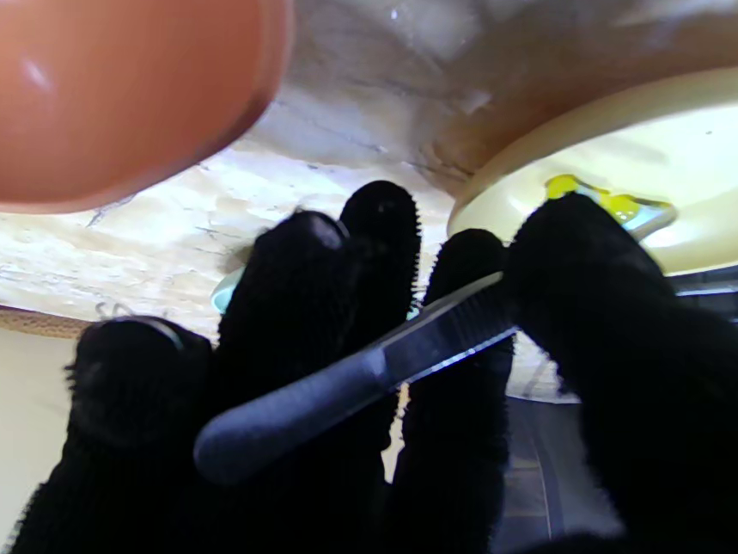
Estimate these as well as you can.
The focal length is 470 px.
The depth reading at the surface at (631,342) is 0.065m.
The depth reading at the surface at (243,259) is 0.226m.
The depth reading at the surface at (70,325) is 0.380m.
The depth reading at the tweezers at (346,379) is 0.075m.
